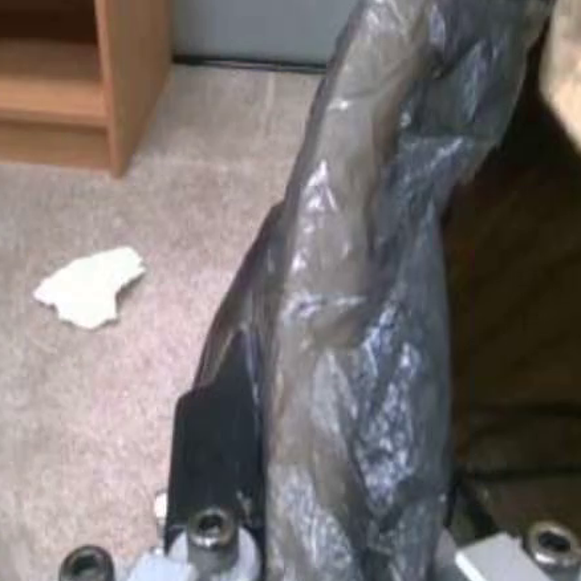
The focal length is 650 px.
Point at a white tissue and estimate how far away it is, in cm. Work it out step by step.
Location: (81, 289)
Edges: (55, 309), (143, 265)
Size in the image = √((143 - 55)² + (309 - 265)²) = 98 px
Real size ≈ 11.1 cm
Distance = focal length × real size / size in the image = 650 × 11.1 / 98 = 73.6 cm
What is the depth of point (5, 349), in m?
0.702
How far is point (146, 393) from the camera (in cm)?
66.3
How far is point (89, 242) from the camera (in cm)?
82.7
